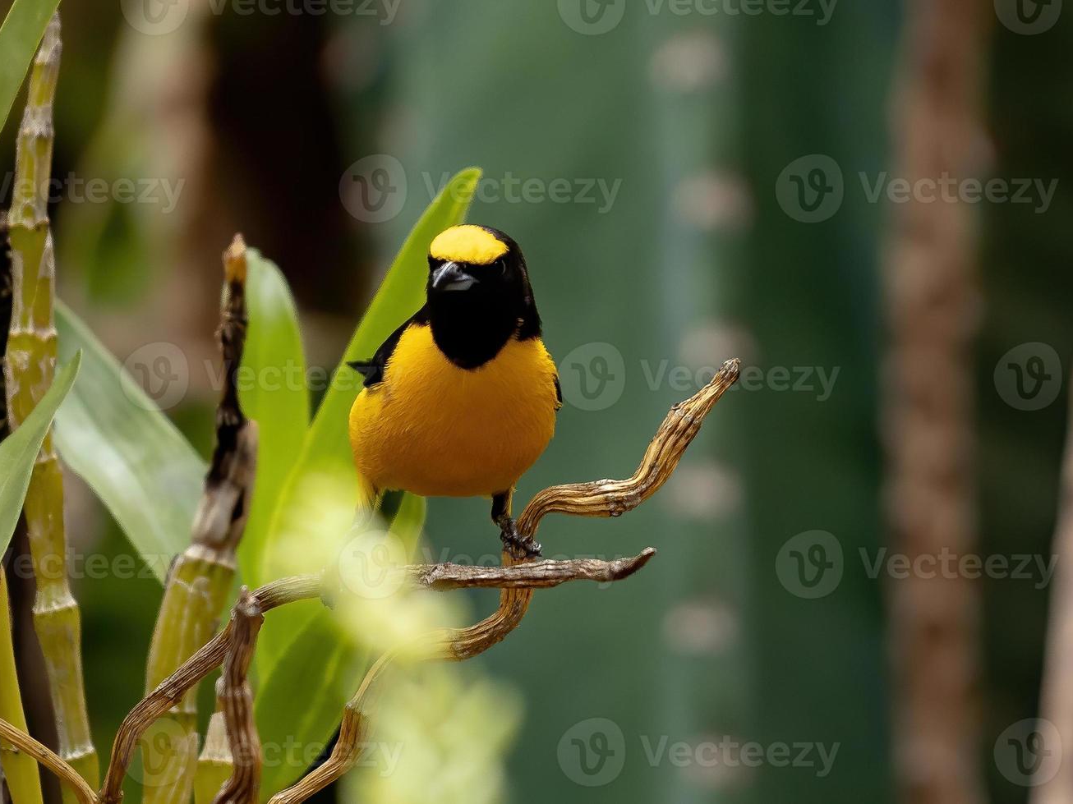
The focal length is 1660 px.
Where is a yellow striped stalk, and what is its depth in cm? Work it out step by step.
Position in the image: (28, 392)
Edges: (51, 20), (91, 781)
Size in the image = √((91 - 51)² + (781 - 20)²) = 762 px
Real size ≈ 18.1 cm
Depth = focal length × real size / size in the image = 1660 × 18.1 / 762 = 39.4 cm
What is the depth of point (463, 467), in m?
0.340
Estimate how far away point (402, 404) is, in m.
0.338
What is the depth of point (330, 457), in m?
0.449
